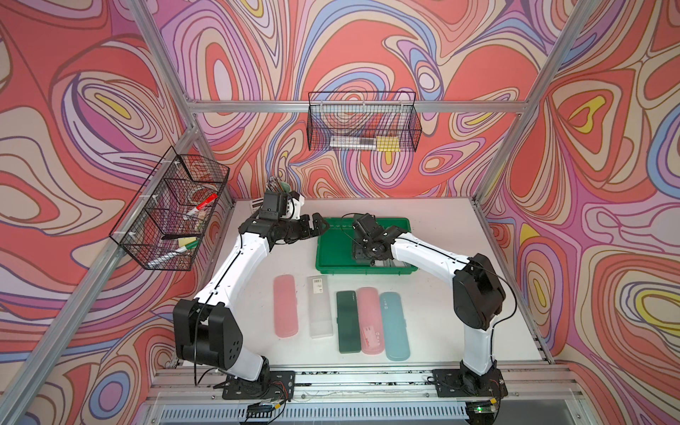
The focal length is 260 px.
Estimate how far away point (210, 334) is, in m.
0.425
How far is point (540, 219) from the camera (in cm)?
87.1
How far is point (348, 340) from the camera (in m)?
0.811
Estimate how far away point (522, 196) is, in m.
0.960
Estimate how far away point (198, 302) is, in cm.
44.2
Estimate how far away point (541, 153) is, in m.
0.864
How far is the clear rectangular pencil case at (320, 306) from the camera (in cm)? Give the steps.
True size ≈ 21.3 cm
Endpoints: (317, 274), (322, 337)
Size in pixels = √((322 - 317)² + (337 - 274)²) = 63 px
Depth = focal length · true size / size in pixels = 260 · 21.3 / 63 = 87.9 cm
